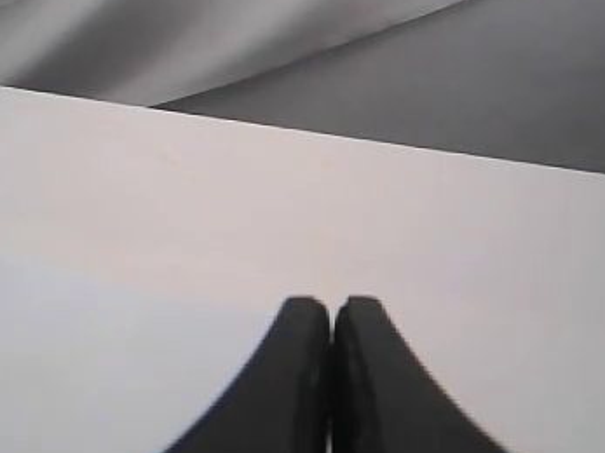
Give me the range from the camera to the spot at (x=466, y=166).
about 72.4 cm
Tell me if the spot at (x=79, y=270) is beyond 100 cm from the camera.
no
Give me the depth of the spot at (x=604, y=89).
about 95.6 cm
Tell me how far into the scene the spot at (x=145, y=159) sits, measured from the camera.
about 74.7 cm
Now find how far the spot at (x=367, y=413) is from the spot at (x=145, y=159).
about 68.1 cm
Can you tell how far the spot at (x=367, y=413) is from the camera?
about 8.6 cm
